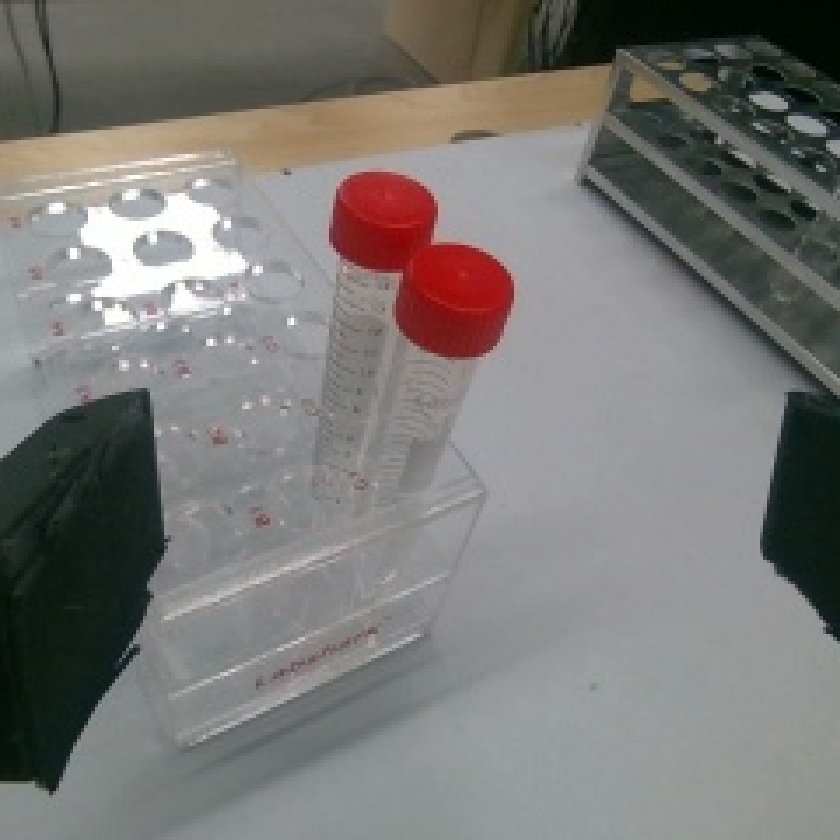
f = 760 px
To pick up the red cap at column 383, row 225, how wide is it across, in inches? Approx. 0.8 inches
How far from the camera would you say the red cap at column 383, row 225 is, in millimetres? Approx. 147 millimetres
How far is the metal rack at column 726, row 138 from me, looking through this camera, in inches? Approx. 13.2 inches
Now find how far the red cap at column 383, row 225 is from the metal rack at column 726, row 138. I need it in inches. Approx. 10.1 inches
